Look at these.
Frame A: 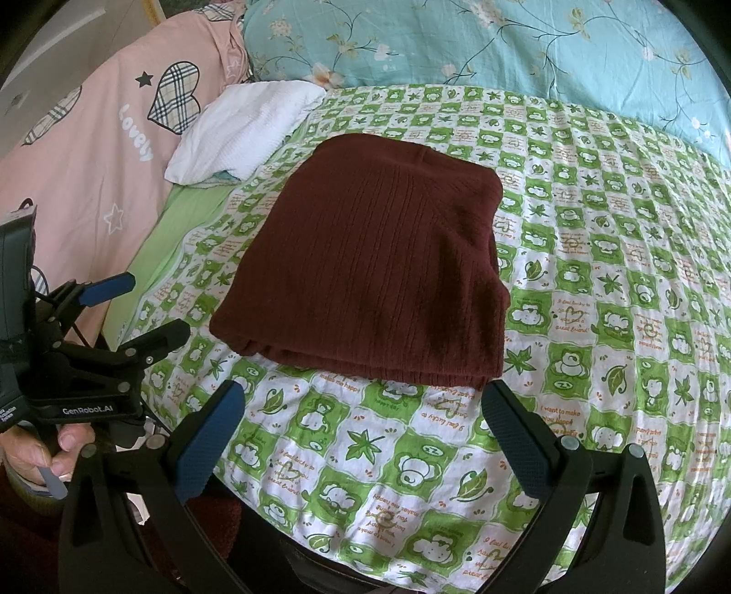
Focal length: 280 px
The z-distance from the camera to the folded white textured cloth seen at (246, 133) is 47.2 centimetres.
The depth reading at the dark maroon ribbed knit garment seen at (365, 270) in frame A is 19.6 centimetres.
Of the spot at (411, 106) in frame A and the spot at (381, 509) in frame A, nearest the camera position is the spot at (381, 509) in frame A.
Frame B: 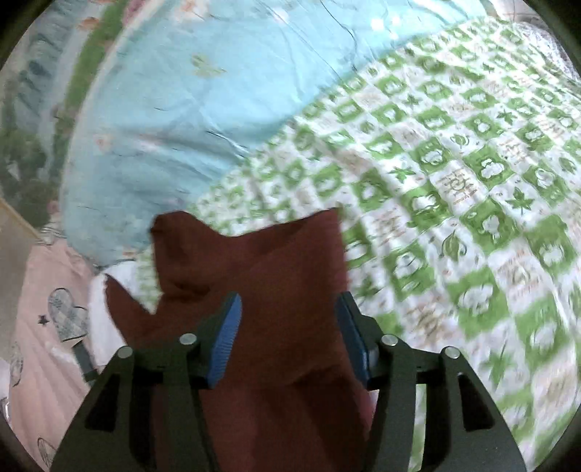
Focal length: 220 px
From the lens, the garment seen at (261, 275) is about 25.2 centimetres away.
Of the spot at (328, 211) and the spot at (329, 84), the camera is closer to the spot at (328, 211).
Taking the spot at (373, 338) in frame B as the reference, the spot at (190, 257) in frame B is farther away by 29.0 centimetres.
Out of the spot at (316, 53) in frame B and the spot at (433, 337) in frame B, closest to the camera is the spot at (433, 337) in frame B.
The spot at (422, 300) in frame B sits 14.3 centimetres from the camera.
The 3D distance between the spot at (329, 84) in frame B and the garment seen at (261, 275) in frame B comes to 33.5 centimetres.
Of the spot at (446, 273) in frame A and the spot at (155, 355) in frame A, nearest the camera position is the spot at (155, 355) in frame A.
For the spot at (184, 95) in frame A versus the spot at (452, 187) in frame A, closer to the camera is the spot at (452, 187) in frame A.
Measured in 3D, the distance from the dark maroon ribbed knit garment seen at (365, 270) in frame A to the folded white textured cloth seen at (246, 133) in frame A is 49.1 centimetres.
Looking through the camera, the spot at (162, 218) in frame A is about 49.5 centimetres away.
